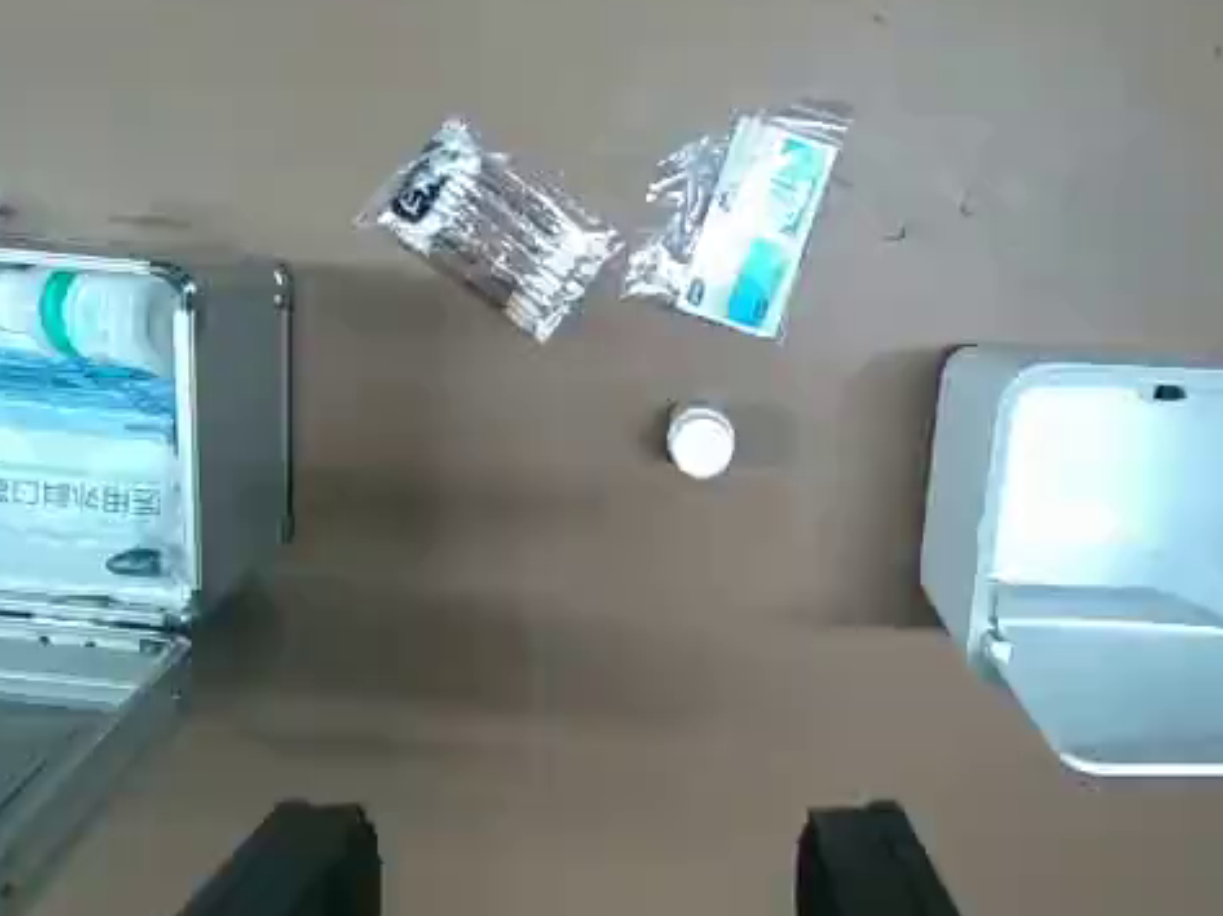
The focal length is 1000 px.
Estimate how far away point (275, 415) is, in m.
0.53
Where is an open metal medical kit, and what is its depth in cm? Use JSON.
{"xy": [1, 477], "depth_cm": 49.7}
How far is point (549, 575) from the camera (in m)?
0.56
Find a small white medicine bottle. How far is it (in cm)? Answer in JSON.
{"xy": [704, 441], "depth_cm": 49.1}
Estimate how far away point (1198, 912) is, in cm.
61.5
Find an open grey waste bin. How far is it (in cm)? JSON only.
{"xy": [1113, 562], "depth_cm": 54.9}
